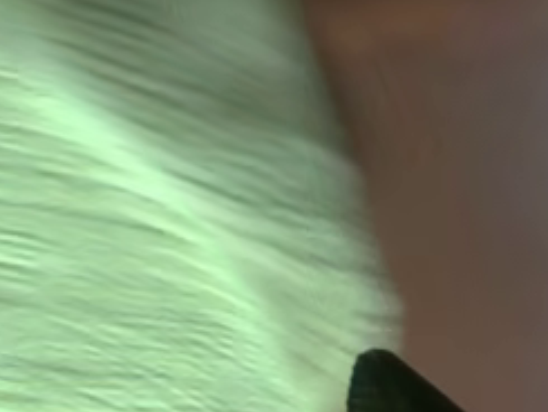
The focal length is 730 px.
> Are the camera and the point at column 189, row 345 separated by more than 40 centimetres?
no
> What depth does the camera see the point at column 383, row 128 at (centimeters)? No need to be exact. Write numbers in words.
seventeen centimetres
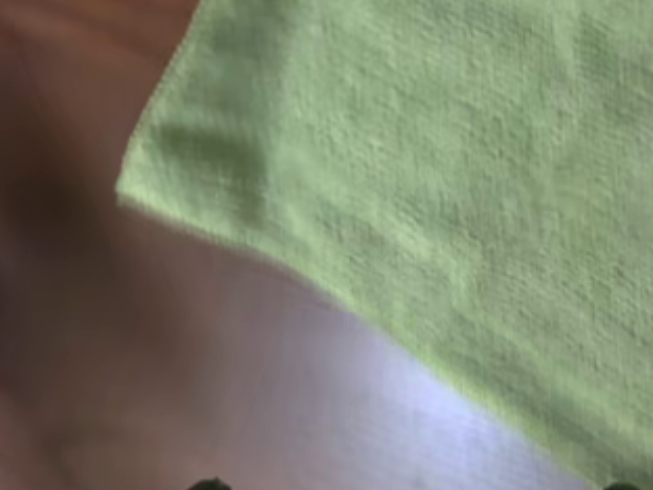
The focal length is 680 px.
> Are the camera and the point at column 134, row 28 separated by more than 60 centimetres?
no
> What depth does the camera see the point at column 331, row 99 at (centimeters)? No need to be exact. Write numbers in words.
twenty-six centimetres
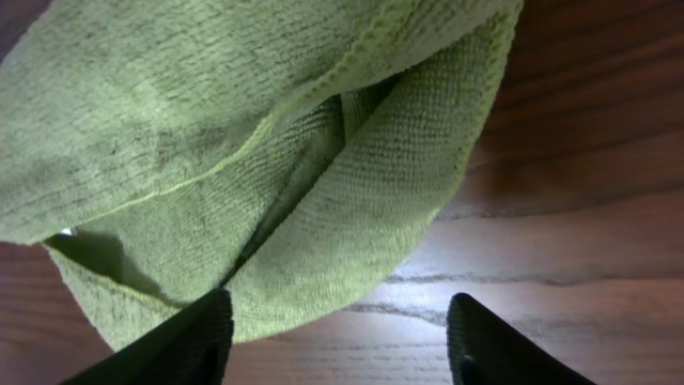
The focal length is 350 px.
> Are the camera and the point at column 507, row 290 separated by more than 20 centimetres?
no
> What depth does the camera see the point at column 503, row 204 at (centimeters)? No need to be exact. Write numbers in words.
eleven centimetres
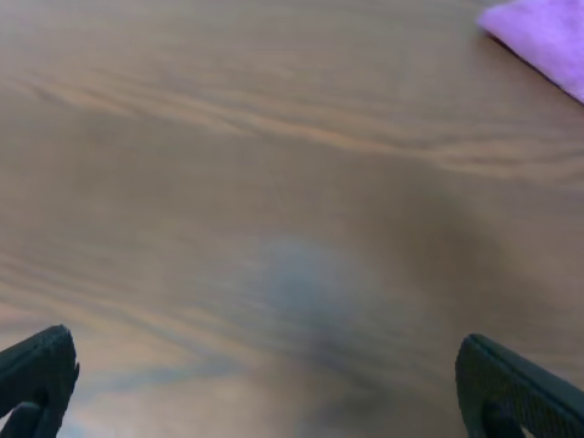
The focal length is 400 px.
> Are the camera and the point at column 337, row 365 separated by more than 42 centimetres?
no
> What depth does the camera see the point at column 284, row 101 at (centimeters)? No need to be exact. Write numbers in words.
thirty-five centimetres
